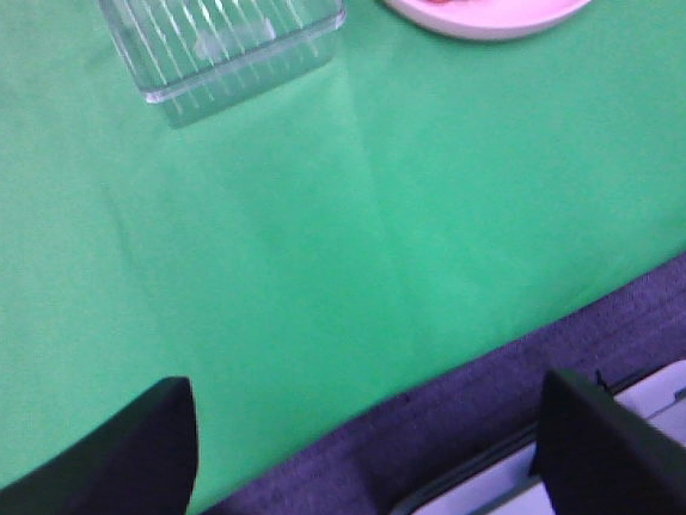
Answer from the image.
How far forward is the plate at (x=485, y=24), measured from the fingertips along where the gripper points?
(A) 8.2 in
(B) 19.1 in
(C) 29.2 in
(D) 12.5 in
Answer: D
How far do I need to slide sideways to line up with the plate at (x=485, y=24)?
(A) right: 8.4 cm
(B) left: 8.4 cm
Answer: A
